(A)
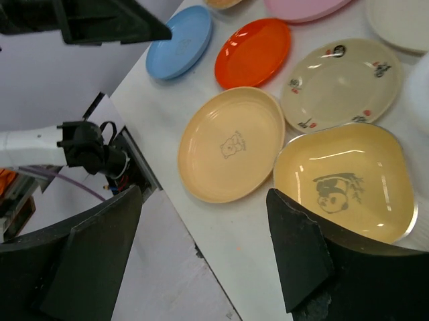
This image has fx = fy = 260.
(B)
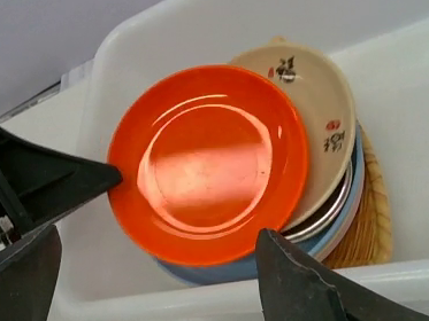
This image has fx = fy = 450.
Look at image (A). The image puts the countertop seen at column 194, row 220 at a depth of 436mm.
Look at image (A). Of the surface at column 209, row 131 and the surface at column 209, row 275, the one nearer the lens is the surface at column 209, row 275.
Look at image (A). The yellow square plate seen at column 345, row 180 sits 321mm from the camera.
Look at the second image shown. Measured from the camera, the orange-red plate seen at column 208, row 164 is 333mm away.
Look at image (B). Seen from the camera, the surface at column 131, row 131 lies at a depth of 355mm.
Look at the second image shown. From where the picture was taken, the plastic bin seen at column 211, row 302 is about 273mm away.
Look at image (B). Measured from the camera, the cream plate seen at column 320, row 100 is 322mm away.
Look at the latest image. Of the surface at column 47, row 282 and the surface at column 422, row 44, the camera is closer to the surface at column 47, row 282.
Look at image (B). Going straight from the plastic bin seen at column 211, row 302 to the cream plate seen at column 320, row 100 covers 157mm.
